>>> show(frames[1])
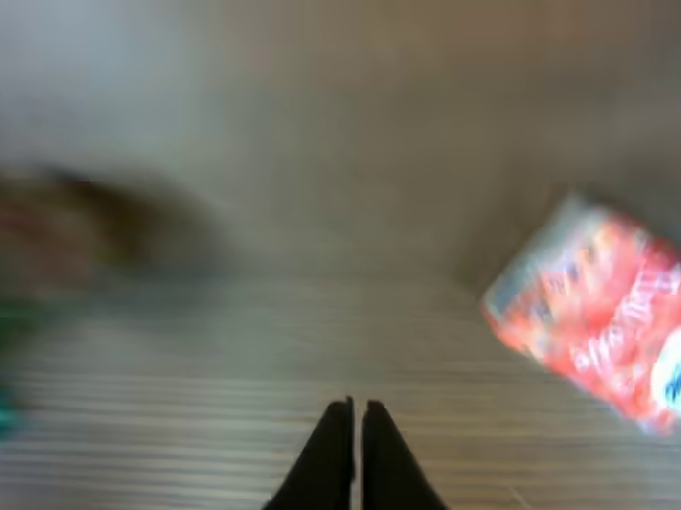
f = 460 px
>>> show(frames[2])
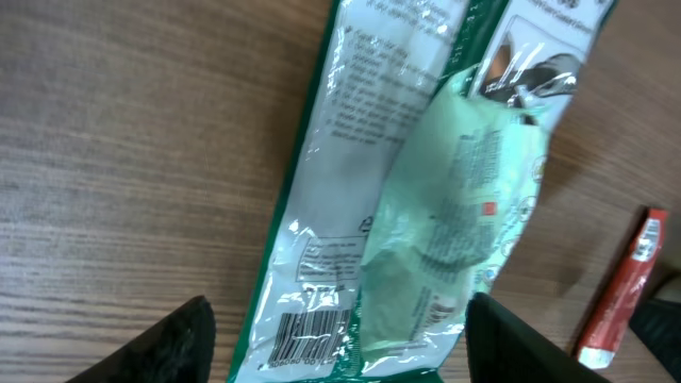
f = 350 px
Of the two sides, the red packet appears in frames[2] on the right.
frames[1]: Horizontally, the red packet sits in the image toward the right.
